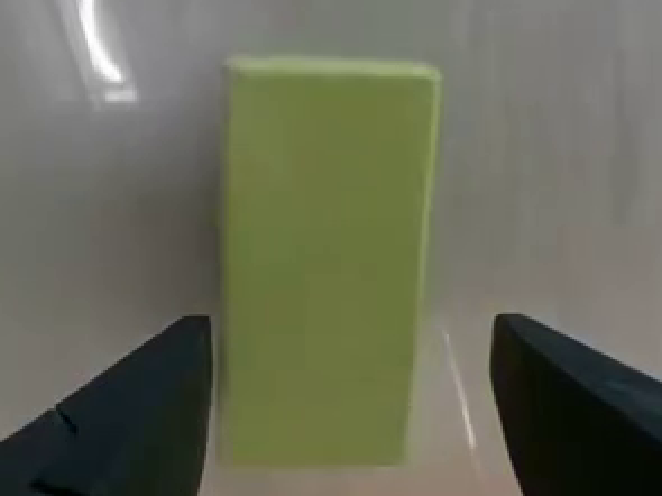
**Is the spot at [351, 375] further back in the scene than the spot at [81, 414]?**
Yes.

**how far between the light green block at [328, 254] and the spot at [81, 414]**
1.8 inches.

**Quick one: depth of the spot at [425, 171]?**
4.2 inches.

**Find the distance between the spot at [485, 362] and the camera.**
5.2 inches.

